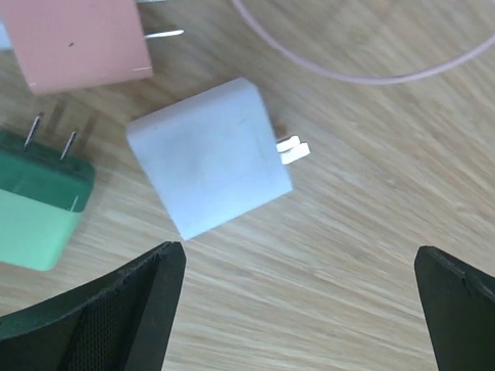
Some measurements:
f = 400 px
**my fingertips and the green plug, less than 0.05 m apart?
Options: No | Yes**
No

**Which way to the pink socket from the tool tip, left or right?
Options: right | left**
left

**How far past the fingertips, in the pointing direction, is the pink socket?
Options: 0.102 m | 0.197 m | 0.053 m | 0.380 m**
0.053 m

